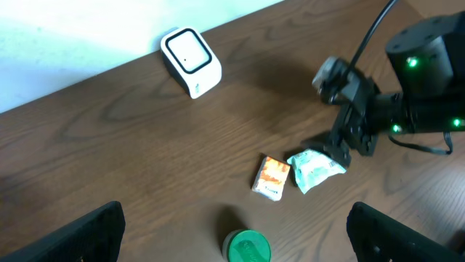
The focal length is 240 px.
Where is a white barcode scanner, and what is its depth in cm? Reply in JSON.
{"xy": [190, 60], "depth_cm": 48.0}
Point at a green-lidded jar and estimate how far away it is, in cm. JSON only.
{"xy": [248, 247], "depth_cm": 35.7}
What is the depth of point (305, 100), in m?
0.58
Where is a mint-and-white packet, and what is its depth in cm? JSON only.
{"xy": [314, 167], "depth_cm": 48.8}
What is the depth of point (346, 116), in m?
0.32
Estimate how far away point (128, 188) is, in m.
0.44
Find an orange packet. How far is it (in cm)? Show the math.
Position in the image: (271, 177)
Edges: (265, 196), (277, 160)
Apparent span = √((277 − 265)² + (196 − 160)²) = 38 px
True span ≈ 7.4 cm
Distance = focal length × true span / apparent span = 240 × 7.4 / 38 = 46.7 cm
